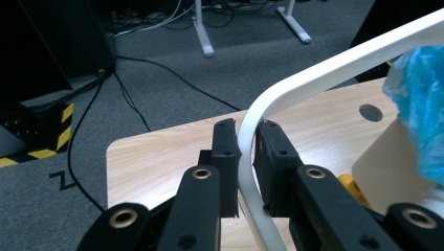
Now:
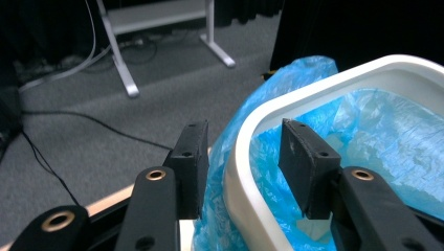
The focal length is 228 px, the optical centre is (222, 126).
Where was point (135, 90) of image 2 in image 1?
[211, 51]
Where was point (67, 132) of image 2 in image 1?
[149, 78]
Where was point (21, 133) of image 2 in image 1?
[113, 72]
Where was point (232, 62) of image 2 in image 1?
[308, 38]
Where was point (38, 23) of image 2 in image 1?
out of view
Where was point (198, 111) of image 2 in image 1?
[268, 80]
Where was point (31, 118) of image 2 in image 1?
[121, 62]
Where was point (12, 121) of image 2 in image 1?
[109, 61]
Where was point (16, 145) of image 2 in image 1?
[109, 82]
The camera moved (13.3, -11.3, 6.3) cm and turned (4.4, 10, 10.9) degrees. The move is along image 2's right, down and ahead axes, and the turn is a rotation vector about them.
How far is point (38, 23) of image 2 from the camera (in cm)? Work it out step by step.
Same point in image 1: out of view, so can't triangulate
Depth ≈ 144.0 cm
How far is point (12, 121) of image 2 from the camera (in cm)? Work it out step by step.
Same point in image 1: (109, 61)
Lens distortion: small
Corrected for the turn = (109, 61) rotated by (-4.4, -10, -10.9) degrees = (47, 102)
Disparity in x = 47 − 12 = 35 px
Pixels from centre = 47 − 222 = -175 px
Depth = (focal length × move right − pixels from centre × move ahead) ÷ disparity = (228 × 13.3 − (-175) × 6.3) ÷ 35 = (3032.4 − (-1102.5)) ÷ 35 = 4134.9 ÷ 35 = 118.1 cm
